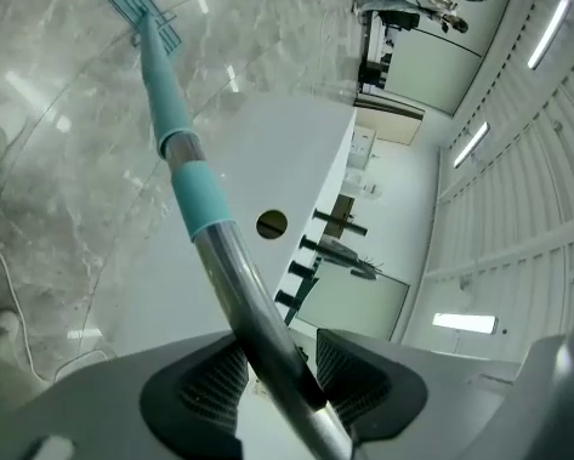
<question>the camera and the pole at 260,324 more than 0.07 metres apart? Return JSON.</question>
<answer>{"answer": true}</answer>
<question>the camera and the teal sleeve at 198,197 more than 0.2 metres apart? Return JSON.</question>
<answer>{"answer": false}</answer>
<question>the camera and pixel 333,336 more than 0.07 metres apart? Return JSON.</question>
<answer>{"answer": true}</answer>
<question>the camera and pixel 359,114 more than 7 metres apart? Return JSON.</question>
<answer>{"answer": false}</answer>
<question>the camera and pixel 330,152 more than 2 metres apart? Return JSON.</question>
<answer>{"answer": false}</answer>
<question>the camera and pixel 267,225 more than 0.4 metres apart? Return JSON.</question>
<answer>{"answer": true}</answer>
